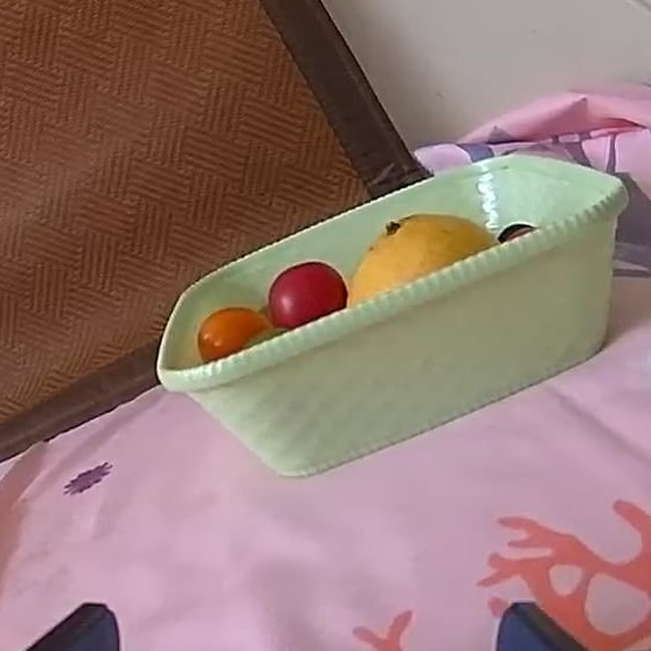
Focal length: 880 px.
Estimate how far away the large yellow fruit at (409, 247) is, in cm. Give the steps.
Actual span ~ 4.5 cm
Edge pixels: (354, 271), (471, 222)
Span in the image = sqrt((471 - 354)**2 + (271 - 222)**2) = 127 px
Depth = focal length * actual span / span in the image = 880 * 4.5 / 127 = 31.2 cm
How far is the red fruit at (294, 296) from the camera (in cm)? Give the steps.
Actual span ~ 2.9 cm
Edge pixels: (266, 308), (341, 278)
Span in the image = sqrt((341 - 266)**2 + (308 - 278)**2) = 81 px
Depth = focal length * actual span / span in the image = 880 * 2.9 / 81 = 31.5 cm
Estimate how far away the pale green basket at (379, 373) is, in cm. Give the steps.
Actual span ~ 14.6 cm
Edge pixels: (198, 402), (616, 221)
Span in the image = sqrt((616 - 198)**2 + (402 - 221)**2) = 456 px
Depth = focal length * actual span / span in the image = 880 * 14.6 / 456 = 28.2 cm
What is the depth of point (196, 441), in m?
0.377
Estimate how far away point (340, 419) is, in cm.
28.5
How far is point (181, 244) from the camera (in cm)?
55.2
